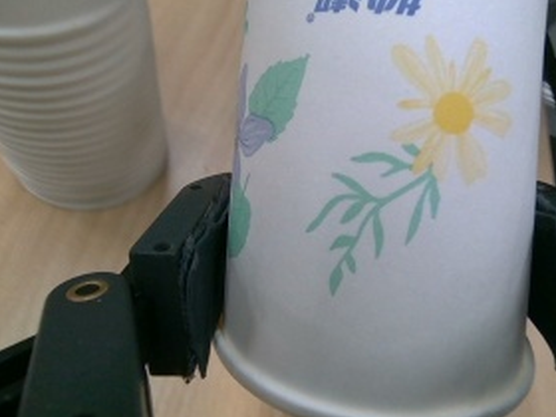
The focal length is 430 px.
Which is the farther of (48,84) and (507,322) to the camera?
(48,84)

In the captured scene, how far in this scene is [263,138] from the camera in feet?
0.228

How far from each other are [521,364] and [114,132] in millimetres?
164

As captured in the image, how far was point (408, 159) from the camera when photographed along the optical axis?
6.1cm

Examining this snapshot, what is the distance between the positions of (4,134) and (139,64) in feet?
0.184

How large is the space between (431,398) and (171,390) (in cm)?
14.2

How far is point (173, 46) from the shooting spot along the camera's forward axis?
10.89 inches

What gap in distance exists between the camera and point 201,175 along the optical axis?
9.13 inches

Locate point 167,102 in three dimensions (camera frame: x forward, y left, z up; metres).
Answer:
(0.254, 0.062, 0.061)

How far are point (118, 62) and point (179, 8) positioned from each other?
16.2 cm

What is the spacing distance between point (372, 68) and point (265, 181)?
0.024m

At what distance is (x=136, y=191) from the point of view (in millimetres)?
218

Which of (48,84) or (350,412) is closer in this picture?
(350,412)

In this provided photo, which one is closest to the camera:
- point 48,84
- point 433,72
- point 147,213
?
point 433,72

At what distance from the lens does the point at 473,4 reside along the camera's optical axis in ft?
0.202

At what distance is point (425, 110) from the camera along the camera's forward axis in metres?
0.061

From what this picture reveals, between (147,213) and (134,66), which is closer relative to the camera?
(134,66)

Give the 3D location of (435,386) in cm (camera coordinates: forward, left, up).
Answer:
(6.2, -2.3, -2.6)

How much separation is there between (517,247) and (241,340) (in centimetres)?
4.8

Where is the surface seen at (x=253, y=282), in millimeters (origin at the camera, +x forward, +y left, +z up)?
(70, 4, -12)

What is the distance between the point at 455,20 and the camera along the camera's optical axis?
0.201 ft

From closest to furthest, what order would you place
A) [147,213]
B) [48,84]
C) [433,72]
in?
[433,72] < [48,84] < [147,213]

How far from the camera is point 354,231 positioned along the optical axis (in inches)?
2.45
